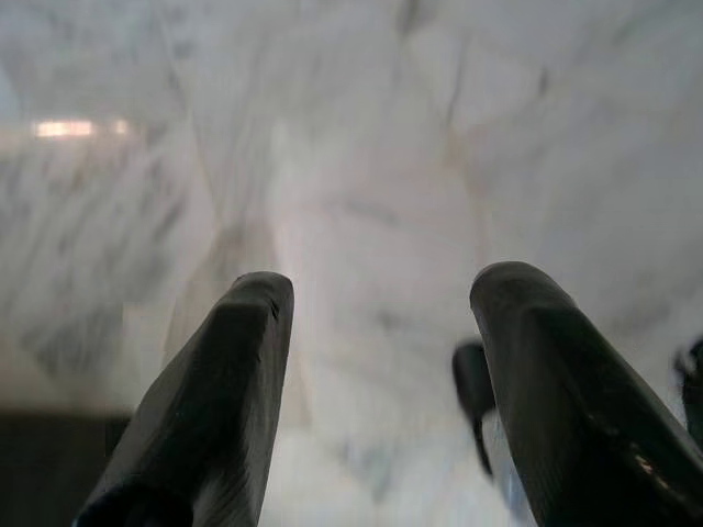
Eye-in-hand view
* **estimated depth of the spot at (201, 67):** 786 mm
* **distance camera to the spot at (132, 169):** 795 mm
* **closer: the spot at (23, 327) or the spot at (397, 27):** The spot at (397, 27)
